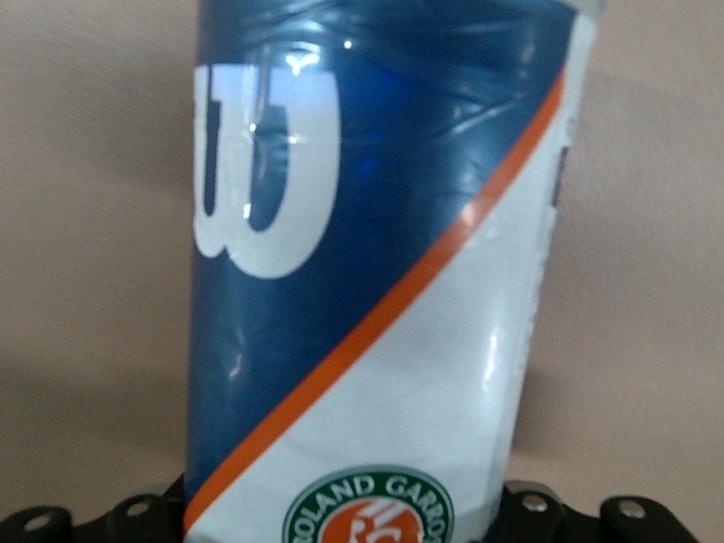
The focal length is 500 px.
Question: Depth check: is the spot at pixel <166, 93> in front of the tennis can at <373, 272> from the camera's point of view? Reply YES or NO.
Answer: NO

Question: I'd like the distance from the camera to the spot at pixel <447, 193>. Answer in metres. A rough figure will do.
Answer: 0.08 metres

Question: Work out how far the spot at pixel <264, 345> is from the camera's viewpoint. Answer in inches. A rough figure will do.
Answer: 3 inches

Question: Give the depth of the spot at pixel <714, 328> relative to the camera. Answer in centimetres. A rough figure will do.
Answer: 15 centimetres

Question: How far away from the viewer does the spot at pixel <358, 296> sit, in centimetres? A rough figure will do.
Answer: 8 centimetres

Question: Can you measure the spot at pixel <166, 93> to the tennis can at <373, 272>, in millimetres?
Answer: 96 millimetres

